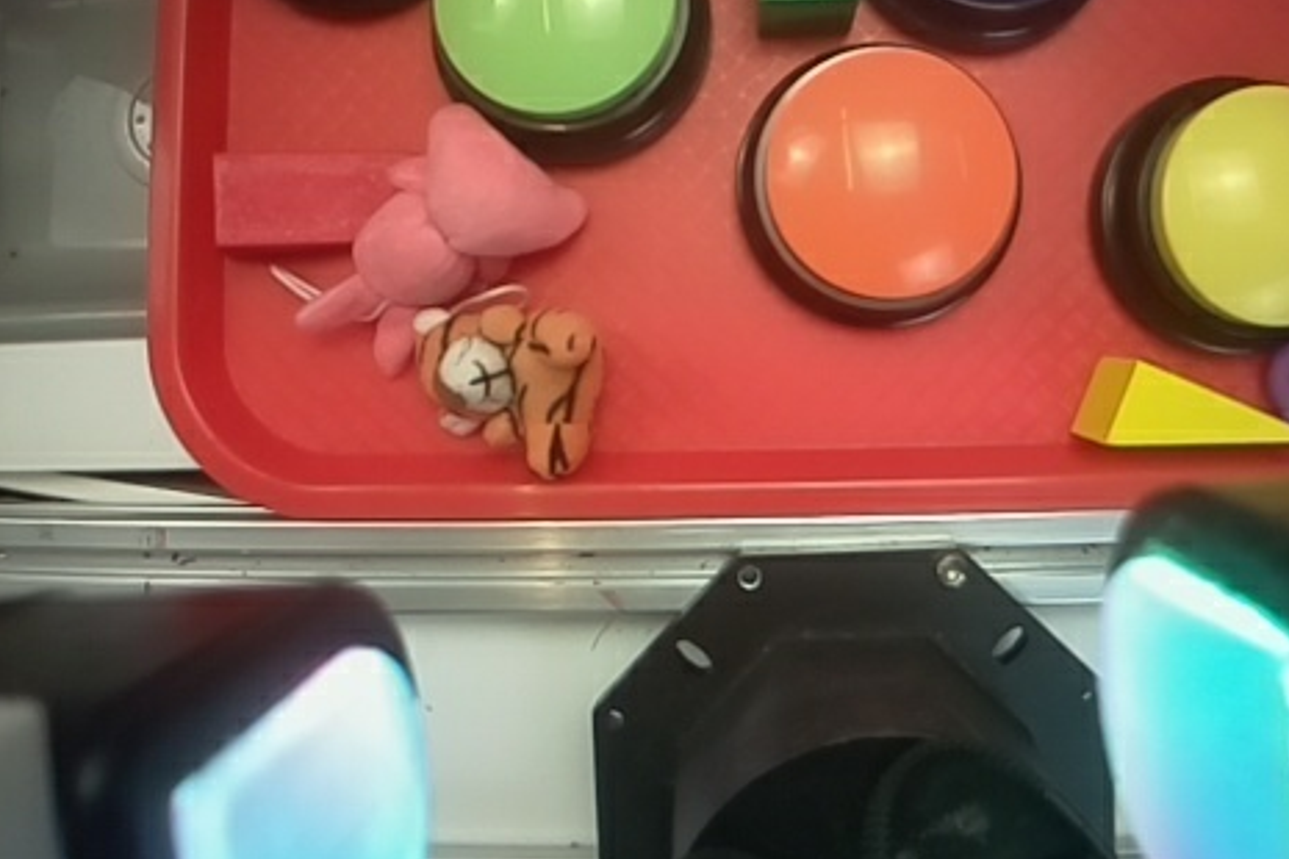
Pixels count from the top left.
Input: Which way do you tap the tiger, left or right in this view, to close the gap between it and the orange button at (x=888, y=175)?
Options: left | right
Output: right
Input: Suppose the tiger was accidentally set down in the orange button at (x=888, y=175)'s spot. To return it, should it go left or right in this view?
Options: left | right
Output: left
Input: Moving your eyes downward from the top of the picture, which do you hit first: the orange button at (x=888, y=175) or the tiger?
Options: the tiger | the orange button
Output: the orange button
